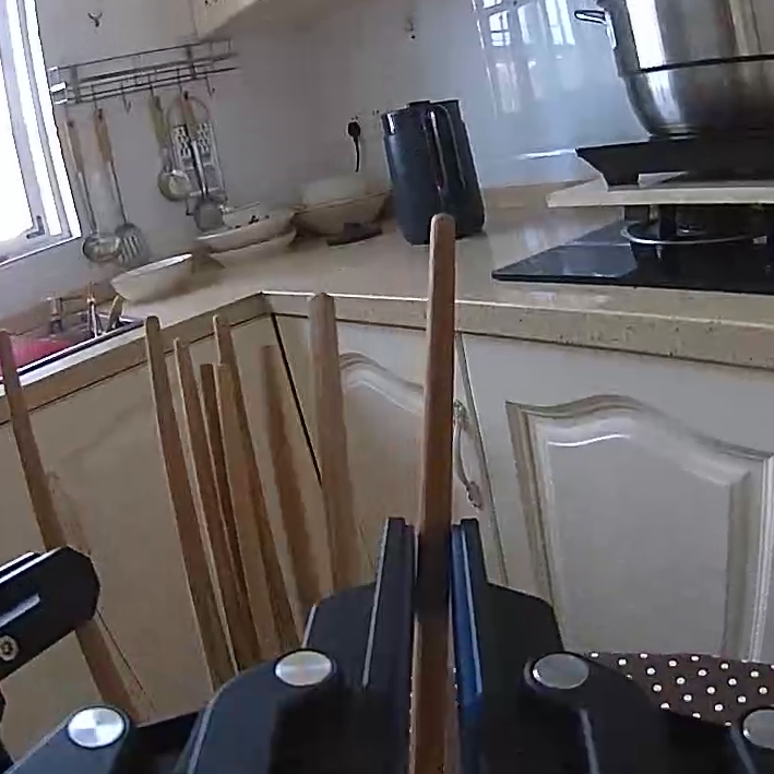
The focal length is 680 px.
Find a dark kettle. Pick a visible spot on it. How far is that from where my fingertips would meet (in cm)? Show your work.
Where the fingertips would meet: pixel (438, 556), depth ≈ 12.9 cm
Dark kettle: pixel (429, 159), depth ≈ 104.2 cm
Forward = object depth - fingertip depth = 104.2 - 12.9 = 91.3 cm
Right of the fingertips ≈ -0.6 cm
Down from the fingertips ≈ -37.3 cm
Straight-line distance = sqrt(forward^2 + right^2 + down^2) = sqrt(91.3^2 + (-0.6)^2 + (-37.3)^2) = 98.6 cm
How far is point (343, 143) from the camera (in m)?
1.643
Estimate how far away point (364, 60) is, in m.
1.502
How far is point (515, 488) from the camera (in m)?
0.764
